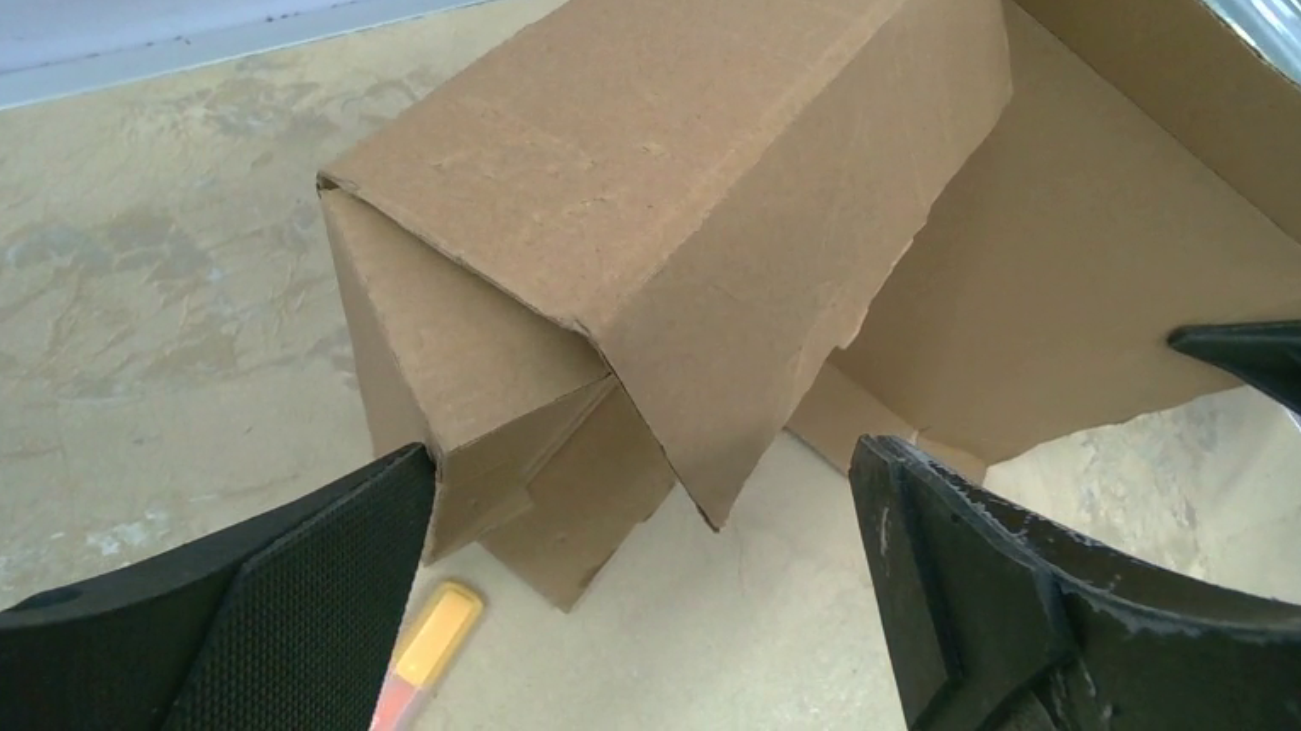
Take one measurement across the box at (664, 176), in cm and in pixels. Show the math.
Physical size ≈ 10.6 cm
Edge pixels: (554, 13), (807, 388)
Size in pixels = sqrt((807 - 554)^2 + (388 - 13)^2) = 452 px
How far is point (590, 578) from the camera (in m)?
0.372
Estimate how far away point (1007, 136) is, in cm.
26.1
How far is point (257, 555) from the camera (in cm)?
8.8
